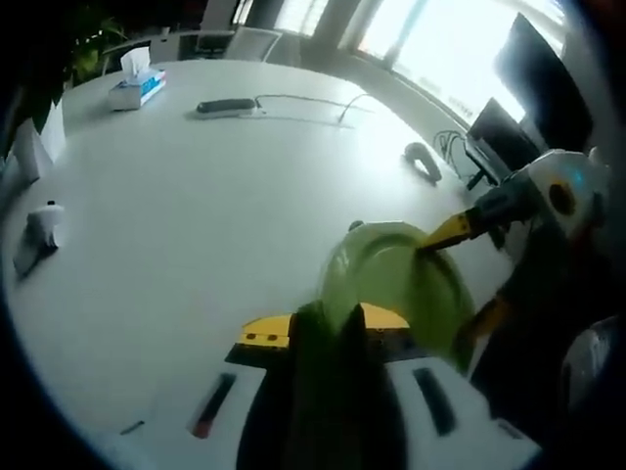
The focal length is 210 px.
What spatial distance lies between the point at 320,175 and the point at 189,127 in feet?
0.79

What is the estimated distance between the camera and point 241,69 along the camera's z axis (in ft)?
1.84

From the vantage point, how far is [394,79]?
1210mm

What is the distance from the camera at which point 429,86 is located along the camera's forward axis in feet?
3.51

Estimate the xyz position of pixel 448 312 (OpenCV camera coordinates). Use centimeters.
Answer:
(11.7, 7.9, 14.8)

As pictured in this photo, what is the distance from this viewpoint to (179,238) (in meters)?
0.17

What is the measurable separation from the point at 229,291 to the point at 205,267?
0.03m

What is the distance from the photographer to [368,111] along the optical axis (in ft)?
2.18

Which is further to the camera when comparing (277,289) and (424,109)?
(424,109)

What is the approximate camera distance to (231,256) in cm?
18.5

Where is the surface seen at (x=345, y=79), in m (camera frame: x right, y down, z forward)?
(0.253, -1.337, 1.562)

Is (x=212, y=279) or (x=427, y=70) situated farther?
(x=427, y=70)

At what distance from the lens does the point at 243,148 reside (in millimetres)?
285

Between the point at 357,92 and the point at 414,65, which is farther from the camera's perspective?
the point at 414,65

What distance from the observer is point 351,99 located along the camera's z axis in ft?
2.27

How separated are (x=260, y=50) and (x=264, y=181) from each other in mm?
1624

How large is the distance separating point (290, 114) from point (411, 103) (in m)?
1.21

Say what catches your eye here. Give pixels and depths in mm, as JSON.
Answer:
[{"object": "food storage container", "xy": [397, 278], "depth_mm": 151}]
